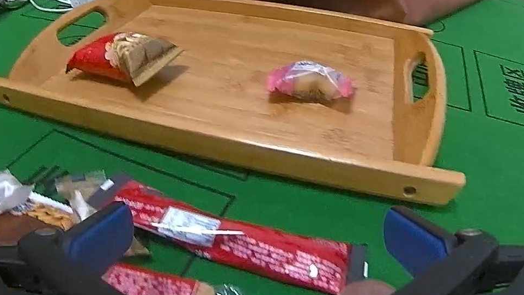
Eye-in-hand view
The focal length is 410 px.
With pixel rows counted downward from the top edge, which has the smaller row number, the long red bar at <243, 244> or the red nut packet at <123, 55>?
The red nut packet
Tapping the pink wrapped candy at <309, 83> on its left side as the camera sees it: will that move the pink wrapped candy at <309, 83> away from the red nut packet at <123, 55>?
Yes
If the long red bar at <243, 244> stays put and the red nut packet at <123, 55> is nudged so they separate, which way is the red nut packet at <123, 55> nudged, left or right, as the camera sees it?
Left
